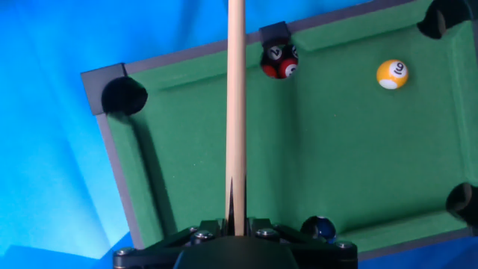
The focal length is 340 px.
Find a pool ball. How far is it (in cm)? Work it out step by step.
Location: (392, 72)
Edge pixels: (392, 60), (392, 89)
Size in the image = 89 - 60 = 29 px
True size ~ 2.5 cm
Distance from the camera = focal length * true size / size in the image = 340 * 2.5 / 29 = 29.3 cm
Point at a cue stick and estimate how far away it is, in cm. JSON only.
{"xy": [237, 93], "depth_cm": 19.6}
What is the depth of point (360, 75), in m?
0.312
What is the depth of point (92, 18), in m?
0.359
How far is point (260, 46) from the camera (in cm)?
29.3
